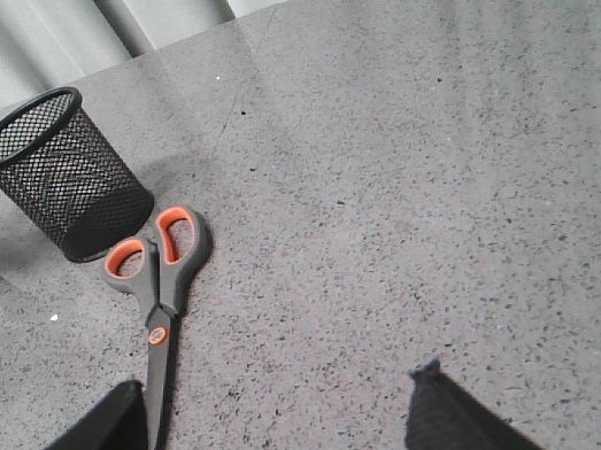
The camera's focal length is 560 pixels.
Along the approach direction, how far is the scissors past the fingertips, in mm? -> 232 mm
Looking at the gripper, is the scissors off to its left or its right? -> left
